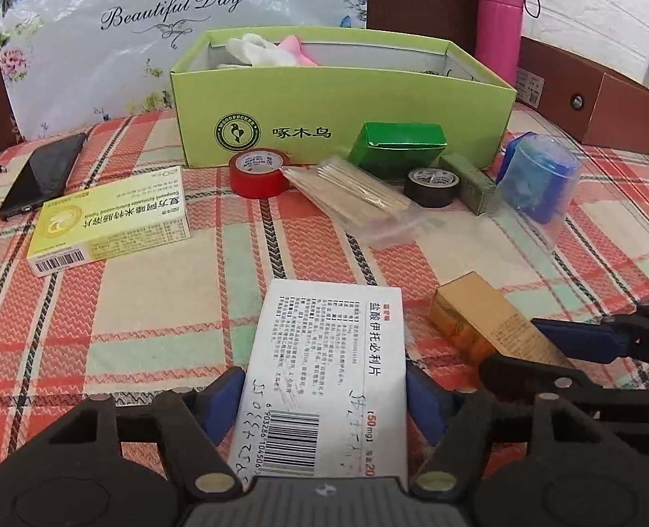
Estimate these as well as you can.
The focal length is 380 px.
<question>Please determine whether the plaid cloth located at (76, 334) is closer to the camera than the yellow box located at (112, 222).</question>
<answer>yes</answer>
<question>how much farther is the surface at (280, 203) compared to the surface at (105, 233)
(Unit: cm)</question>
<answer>Around 5.5 cm, I think.</answer>
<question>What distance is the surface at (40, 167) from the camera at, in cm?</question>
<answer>The camera is 29.7 cm from the surface at (40, 167).</answer>
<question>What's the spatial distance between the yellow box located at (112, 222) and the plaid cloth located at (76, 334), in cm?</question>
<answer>7.8 cm or so.</answer>
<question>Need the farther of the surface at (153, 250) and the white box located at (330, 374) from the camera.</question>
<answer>The surface at (153, 250) is more distant.</answer>
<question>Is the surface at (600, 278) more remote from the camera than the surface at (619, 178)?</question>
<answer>no</answer>
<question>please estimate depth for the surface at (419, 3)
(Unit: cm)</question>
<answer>40.0 cm from the camera.</answer>
